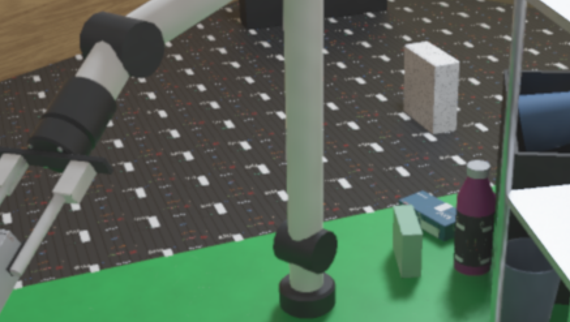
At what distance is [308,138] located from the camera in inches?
42.67

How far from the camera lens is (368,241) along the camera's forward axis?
1.349m

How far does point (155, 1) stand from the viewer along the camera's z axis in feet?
3.042

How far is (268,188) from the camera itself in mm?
2939

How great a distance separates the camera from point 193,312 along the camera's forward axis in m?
1.204

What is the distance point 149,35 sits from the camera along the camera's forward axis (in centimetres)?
91.0

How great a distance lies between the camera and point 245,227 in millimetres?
2713

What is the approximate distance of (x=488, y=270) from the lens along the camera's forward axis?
1257 mm

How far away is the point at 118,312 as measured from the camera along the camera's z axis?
1.213 meters
